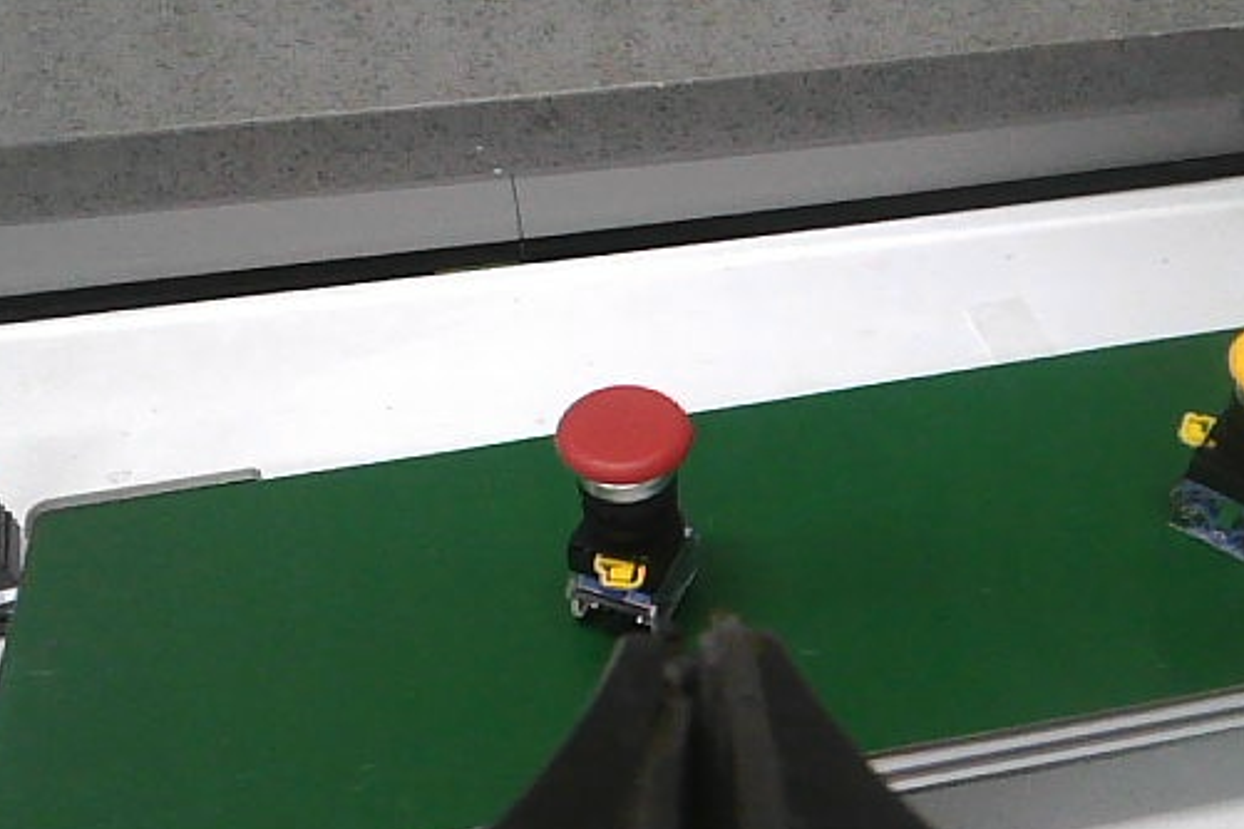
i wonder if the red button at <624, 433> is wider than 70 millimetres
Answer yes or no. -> no
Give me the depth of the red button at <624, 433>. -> ~33.2 centimetres
